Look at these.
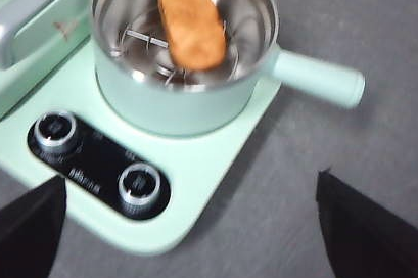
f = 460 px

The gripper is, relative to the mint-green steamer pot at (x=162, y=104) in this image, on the right.
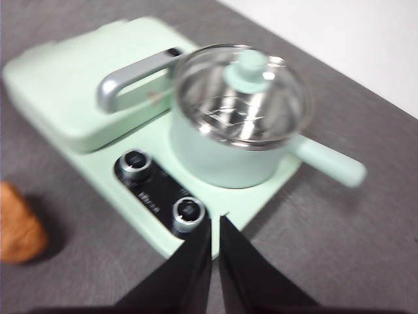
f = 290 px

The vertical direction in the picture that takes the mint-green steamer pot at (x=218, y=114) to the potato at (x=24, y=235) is down.
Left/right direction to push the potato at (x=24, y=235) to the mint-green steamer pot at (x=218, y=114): right.
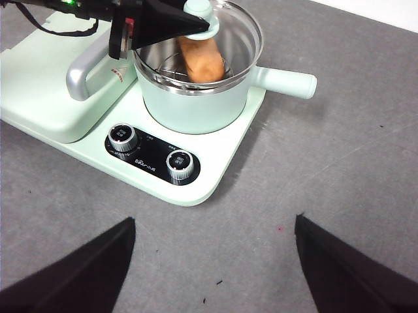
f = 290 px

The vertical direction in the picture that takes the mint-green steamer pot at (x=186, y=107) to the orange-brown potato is up.
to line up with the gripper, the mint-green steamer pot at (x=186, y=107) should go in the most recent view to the right.
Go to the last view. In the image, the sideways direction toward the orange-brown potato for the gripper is left.
